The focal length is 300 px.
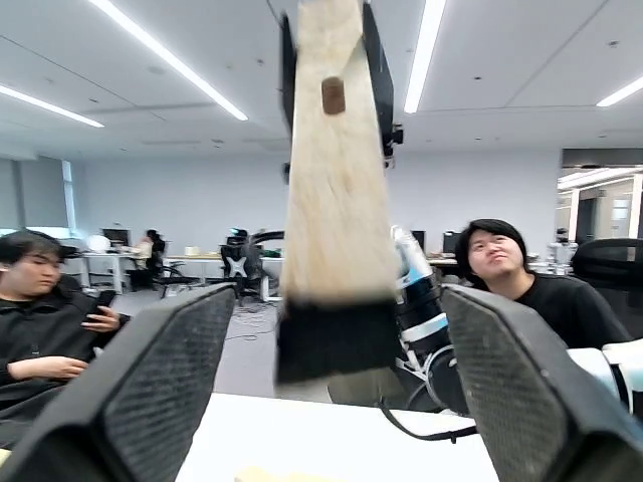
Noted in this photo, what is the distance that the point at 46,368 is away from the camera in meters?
0.934

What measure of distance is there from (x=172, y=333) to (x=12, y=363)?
1.317 meters

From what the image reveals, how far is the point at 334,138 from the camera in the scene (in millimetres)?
143

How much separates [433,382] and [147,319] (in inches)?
10.81

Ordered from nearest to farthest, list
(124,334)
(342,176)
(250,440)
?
(124,334) < (342,176) < (250,440)

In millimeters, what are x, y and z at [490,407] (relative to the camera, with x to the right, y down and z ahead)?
(38, 34, 72)

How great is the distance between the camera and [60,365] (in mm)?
956

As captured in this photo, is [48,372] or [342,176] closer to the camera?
[342,176]

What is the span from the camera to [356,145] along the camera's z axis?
0.456 feet

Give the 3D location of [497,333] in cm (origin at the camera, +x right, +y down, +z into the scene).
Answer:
(3.7, 1.5, 6.8)

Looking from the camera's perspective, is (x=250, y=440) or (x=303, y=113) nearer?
(x=303, y=113)

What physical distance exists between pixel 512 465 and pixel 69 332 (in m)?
1.416

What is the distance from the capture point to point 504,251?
0.940 m

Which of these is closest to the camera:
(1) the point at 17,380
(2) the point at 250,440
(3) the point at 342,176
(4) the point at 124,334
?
(4) the point at 124,334

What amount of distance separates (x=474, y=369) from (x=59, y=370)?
1.279 m

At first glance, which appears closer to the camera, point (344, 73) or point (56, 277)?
point (344, 73)

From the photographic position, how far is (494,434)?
0.071 m

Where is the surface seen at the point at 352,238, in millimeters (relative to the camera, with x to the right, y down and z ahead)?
(9, -11, 125)

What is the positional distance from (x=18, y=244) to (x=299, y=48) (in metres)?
1.387

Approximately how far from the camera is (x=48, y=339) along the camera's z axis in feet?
3.383

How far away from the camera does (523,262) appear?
966mm

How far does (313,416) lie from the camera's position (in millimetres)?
666

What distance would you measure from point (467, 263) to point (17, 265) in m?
1.551
